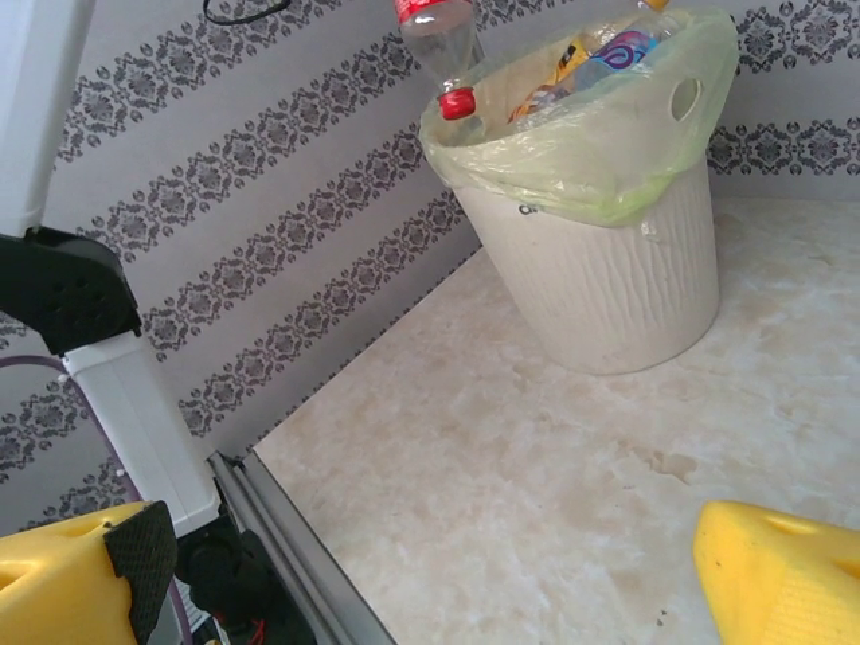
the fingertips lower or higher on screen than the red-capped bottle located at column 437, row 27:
lower
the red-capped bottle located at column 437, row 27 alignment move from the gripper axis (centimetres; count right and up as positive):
0.7, 10.5
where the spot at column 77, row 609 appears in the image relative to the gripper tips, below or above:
below
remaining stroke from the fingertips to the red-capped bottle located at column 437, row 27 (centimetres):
39.8
